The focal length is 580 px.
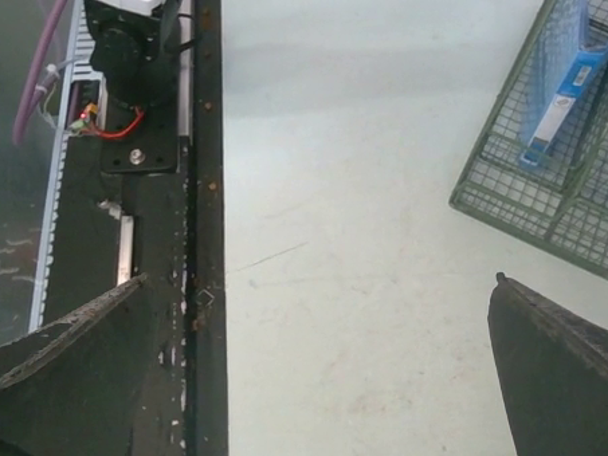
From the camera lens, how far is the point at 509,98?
1.960ft

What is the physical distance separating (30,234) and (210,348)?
195mm

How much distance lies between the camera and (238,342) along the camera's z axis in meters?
0.489

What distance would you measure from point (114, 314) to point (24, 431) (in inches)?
1.46

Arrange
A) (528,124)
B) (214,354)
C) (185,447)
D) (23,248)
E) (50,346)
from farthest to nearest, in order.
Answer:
(528,124) > (23,248) > (214,354) > (185,447) > (50,346)

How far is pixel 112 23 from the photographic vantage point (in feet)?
1.543

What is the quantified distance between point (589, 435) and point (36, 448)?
0.085 m

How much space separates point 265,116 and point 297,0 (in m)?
0.167

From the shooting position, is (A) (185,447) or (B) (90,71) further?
(B) (90,71)

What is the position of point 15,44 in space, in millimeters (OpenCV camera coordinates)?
(-309, -197, 628)

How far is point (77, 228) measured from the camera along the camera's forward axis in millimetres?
528

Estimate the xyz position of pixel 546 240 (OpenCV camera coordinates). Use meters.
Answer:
(0.225, 0.012, 0.527)

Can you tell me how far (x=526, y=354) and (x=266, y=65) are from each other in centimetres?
54.9

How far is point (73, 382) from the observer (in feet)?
0.326

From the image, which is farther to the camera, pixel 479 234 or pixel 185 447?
pixel 479 234

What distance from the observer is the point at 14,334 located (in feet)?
1.592

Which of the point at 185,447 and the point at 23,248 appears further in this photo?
the point at 23,248

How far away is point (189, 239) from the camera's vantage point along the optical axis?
1.751ft

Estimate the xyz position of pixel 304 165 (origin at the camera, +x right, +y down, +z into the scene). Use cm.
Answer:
(0.0, -6.1, 56.5)

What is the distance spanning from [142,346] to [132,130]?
0.463 meters

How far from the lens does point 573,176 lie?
1.821ft

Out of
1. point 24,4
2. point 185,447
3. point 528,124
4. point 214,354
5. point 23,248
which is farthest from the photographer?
point 24,4

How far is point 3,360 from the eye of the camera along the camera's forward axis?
3.68 inches
